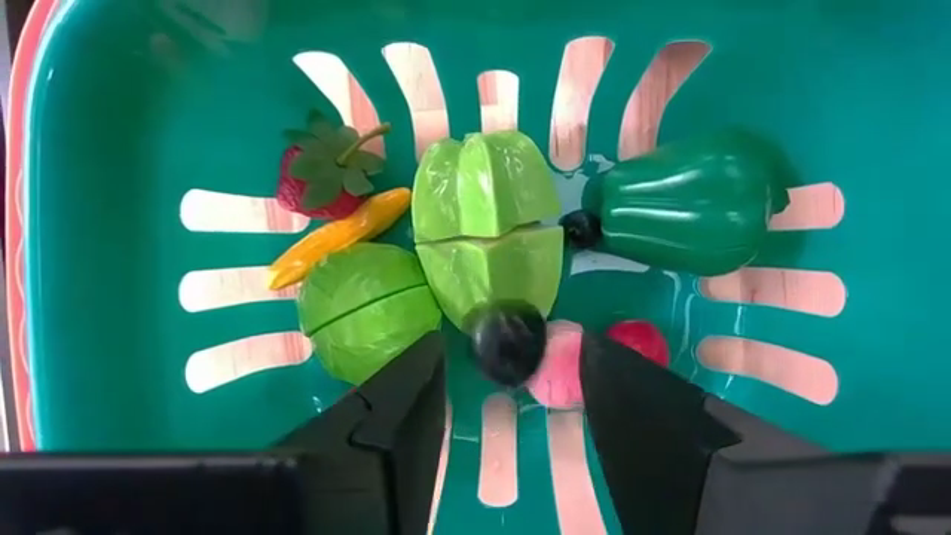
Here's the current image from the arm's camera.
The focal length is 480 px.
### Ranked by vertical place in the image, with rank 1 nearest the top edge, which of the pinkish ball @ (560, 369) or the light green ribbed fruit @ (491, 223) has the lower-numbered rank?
The light green ribbed fruit

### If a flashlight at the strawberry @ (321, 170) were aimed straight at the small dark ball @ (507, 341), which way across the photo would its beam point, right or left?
Right

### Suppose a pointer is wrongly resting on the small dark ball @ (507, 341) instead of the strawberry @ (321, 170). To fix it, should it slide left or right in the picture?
Left

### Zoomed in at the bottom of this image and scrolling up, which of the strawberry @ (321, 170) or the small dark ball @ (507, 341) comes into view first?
The small dark ball

